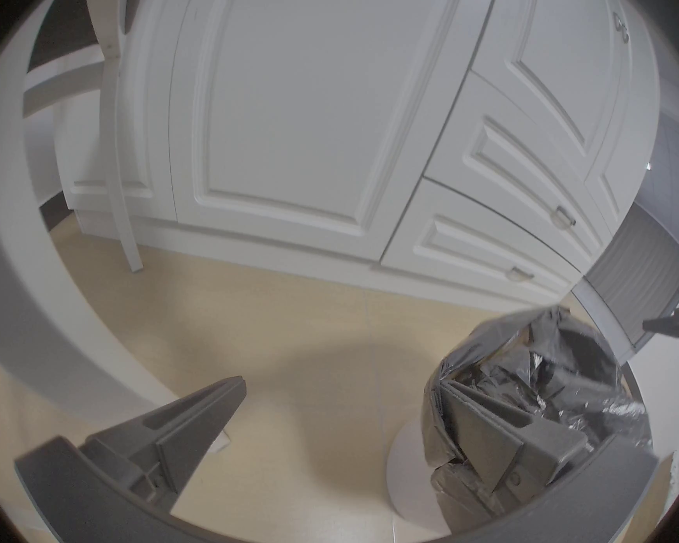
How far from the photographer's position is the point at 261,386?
0.791 ft

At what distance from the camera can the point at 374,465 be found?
0.634ft

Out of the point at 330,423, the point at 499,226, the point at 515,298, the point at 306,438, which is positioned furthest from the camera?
the point at 515,298

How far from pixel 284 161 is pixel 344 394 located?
353mm

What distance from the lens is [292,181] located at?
293mm

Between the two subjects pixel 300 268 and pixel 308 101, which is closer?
pixel 308 101

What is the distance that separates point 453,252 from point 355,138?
0.967 ft

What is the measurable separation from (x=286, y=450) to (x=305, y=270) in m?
0.319

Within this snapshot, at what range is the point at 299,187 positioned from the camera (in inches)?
11.79

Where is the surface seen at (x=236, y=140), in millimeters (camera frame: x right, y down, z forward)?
(-149, -193, 244)

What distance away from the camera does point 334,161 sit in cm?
27.6

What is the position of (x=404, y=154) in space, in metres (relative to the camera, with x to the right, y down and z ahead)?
(0.096, -0.174, 0.268)

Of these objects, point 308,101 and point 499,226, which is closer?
point 308,101

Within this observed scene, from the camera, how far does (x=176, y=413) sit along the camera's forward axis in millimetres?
46

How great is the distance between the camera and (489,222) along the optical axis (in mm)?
340

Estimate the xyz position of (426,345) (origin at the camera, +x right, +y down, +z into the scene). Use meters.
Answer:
(0.180, 0.150, 0.380)

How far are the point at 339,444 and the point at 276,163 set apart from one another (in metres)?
0.402

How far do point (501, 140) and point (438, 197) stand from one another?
5.88 inches

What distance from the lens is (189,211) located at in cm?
30.6

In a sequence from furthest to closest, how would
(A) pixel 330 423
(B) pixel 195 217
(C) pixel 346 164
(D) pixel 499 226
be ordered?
(D) pixel 499 226 → (B) pixel 195 217 → (C) pixel 346 164 → (A) pixel 330 423

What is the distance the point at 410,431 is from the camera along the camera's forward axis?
235 millimetres

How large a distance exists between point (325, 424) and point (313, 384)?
6.0cm

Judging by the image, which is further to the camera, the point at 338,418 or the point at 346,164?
the point at 346,164
